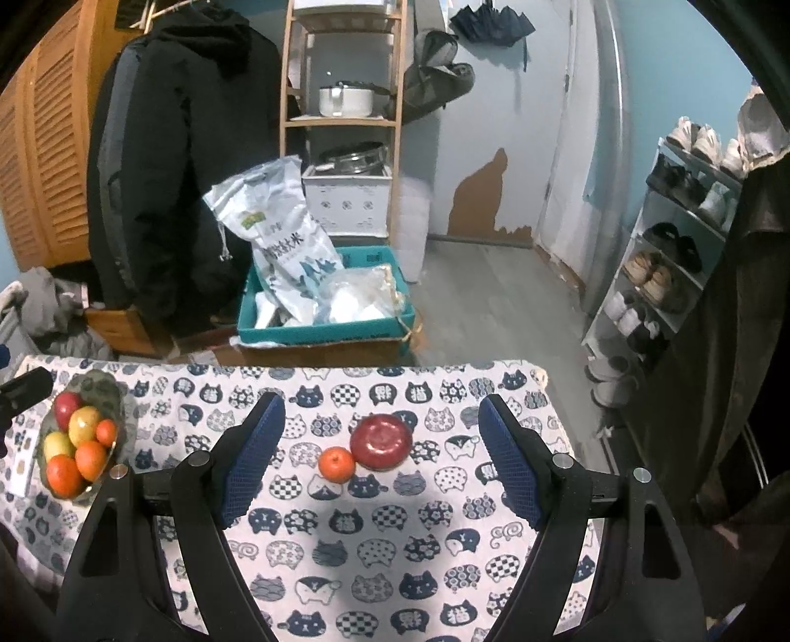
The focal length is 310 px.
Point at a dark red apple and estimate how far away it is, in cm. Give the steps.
Position in the image: (379, 444)
Edges: (349, 442), (412, 442)
Span in pixels = 412 - 349 = 63 px
True span ≈ 7.2 cm
Distance from the camera = focal length · true span / span in pixels = 310 · 7.2 / 63 = 35.4 cm
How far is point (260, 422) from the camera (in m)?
0.091
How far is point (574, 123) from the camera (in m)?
1.154
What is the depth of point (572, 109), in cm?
112.2
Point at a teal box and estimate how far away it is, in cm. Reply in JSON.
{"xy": [358, 255], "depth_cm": 77.2}
